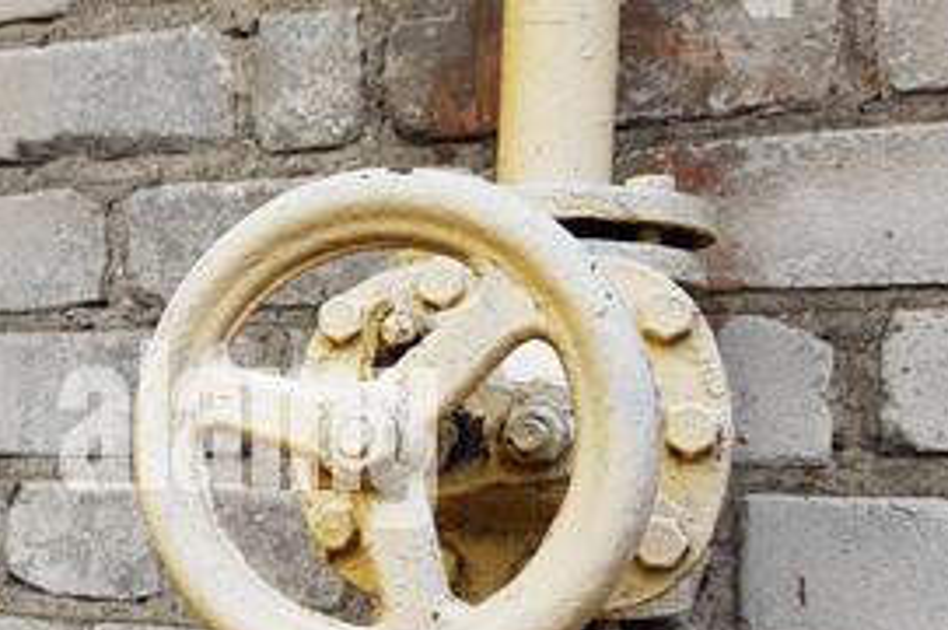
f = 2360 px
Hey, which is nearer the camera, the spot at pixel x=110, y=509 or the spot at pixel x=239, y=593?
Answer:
spot at pixel x=239, y=593
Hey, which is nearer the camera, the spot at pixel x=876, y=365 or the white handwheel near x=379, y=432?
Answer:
white handwheel near x=379, y=432
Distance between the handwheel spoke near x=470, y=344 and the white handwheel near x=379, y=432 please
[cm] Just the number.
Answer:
6.1
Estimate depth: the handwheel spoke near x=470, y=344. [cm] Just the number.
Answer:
113.9
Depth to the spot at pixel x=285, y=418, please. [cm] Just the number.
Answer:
115.9
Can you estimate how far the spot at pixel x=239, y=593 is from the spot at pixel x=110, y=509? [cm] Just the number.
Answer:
44.2
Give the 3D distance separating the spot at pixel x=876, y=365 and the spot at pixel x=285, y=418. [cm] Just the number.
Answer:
38.7
